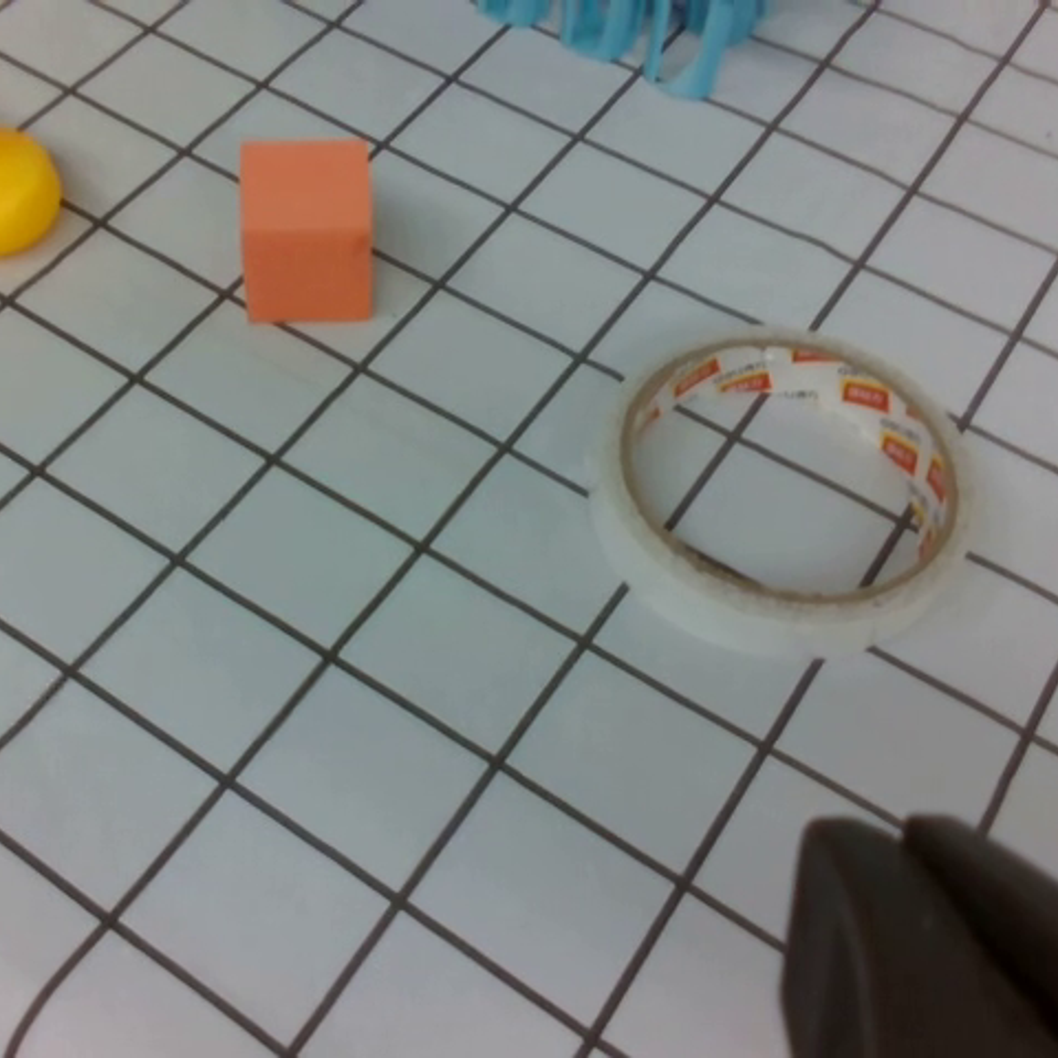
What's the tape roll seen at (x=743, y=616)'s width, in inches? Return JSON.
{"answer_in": 3.7}
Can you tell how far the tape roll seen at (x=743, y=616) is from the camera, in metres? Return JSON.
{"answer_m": 0.326}
